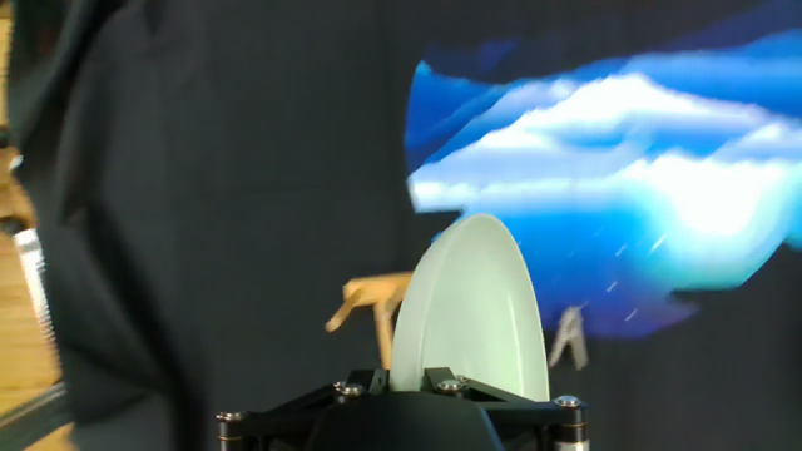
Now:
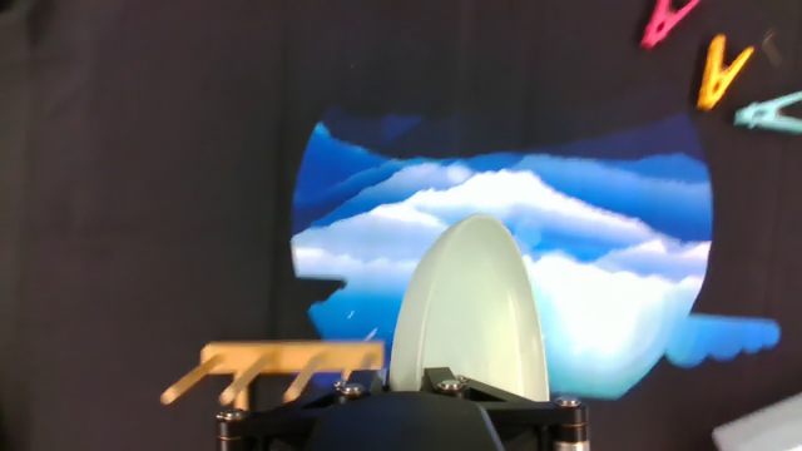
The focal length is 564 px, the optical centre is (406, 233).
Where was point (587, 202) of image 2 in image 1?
[698, 97]
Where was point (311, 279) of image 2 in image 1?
[430, 213]
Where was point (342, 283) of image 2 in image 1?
[460, 212]
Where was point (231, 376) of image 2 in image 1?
[373, 307]
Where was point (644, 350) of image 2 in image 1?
[764, 236]
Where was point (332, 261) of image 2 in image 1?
[449, 192]
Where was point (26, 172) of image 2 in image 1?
[167, 151]
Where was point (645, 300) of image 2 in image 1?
[767, 186]
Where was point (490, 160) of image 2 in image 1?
[595, 69]
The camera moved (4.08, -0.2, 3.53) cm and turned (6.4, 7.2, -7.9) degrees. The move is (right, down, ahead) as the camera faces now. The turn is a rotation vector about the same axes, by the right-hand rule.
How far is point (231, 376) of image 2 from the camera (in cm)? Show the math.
Match in image 1: (373, 307)
Lens distortion: small
Without the rotation = (373, 307) rotated by (-6.4, -7.2, 7.9) degrees = (285, 364)
Disparity in x = 285 - 231 = 54 px
Pixels from centre = 285 - 406 = -121 px
Depth = (focal length · move right - pixels from centre · move ahead) / disparity = (564 · 4.08 - (-121) · 3.53) / 54 = (2301.12 - (-427.13)) / 54 = 2728.25 / 54 = 50.5 cm
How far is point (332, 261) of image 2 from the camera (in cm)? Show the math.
Match in image 1: (449, 192)
Lens distortion: small
Without the rotation = (449, 192) rotated by (-6.4, -7.2, 7.9) degrees = (379, 256)
Disparity in x = 379 - 332 = 47 px
Pixels from centre = 379 - 406 = -27 px
Depth = (focal length · move right - pixels from centre · move ahead) / disparity = (564 · 4.08 - (-27) · 3.53) / 47 = (2301.12 - (-95.31)) / 47 = 2396.43 / 47 = 51.0 cm
